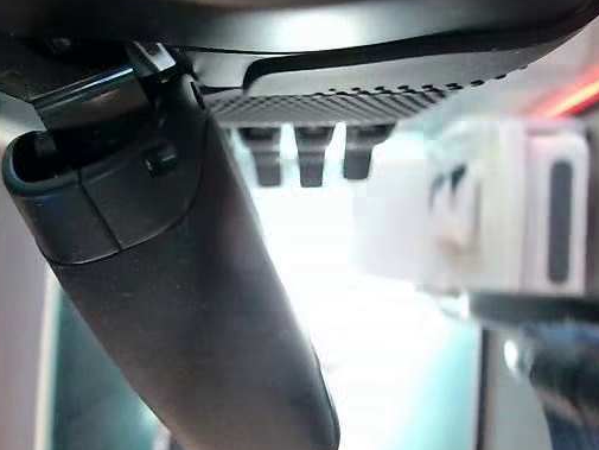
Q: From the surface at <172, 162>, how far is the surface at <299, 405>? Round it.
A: About 6 cm apart.
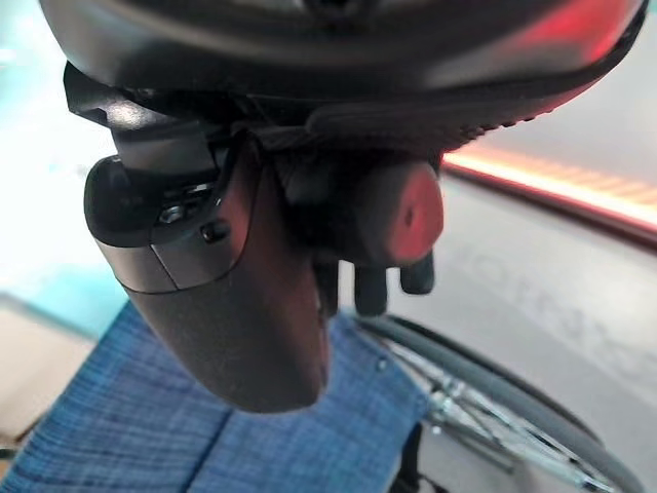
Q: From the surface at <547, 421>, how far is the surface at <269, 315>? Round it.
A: About 28 cm apart.
